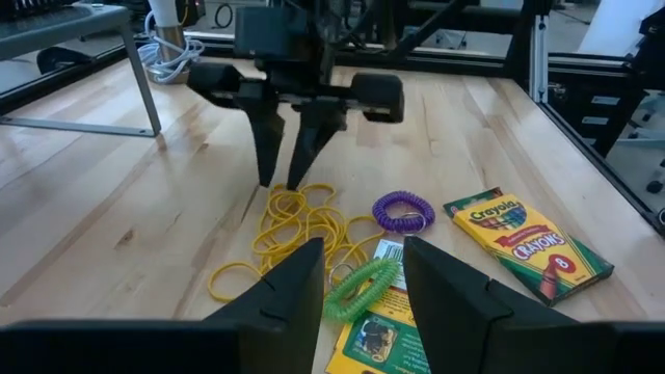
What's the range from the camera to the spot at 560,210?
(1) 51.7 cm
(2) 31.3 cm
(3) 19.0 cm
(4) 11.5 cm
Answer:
2
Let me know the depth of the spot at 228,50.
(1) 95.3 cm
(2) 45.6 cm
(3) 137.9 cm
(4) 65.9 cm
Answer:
4
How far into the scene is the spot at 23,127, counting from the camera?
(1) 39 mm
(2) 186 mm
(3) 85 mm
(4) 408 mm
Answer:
4
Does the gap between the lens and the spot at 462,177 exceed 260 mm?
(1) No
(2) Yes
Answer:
2
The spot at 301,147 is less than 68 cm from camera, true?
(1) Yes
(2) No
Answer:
1
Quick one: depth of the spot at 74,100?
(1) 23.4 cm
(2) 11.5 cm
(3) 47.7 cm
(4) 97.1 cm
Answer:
3
